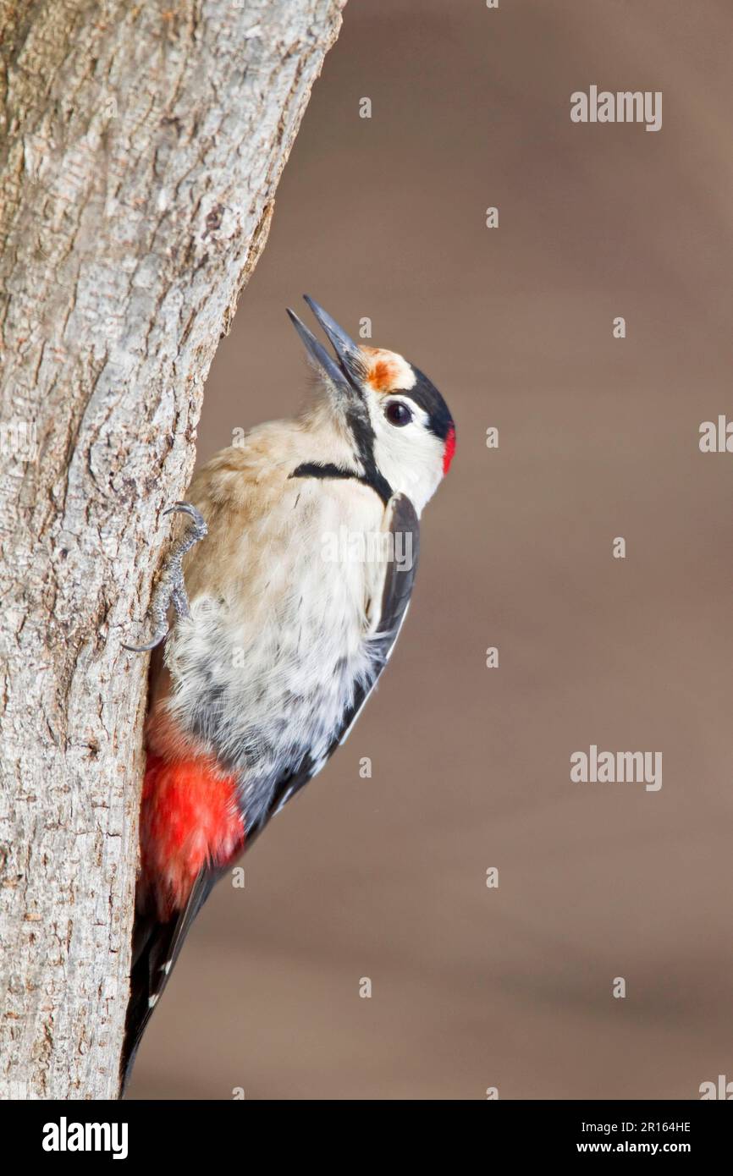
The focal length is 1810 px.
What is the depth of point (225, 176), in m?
0.373
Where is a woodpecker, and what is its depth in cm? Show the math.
Pixel: (275, 624)
Opposite edges: (123, 1077), (382, 354)
Size in pixels = √((382 − 123)² + (1077 − 354)²) = 768 px
Real size ≈ 20.0 cm
Depth = focal length × real size ÷ size in pixels = 1810 × 20.0 ÷ 768 = 47.1 cm
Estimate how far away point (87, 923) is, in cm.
41.6
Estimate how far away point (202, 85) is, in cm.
36.4
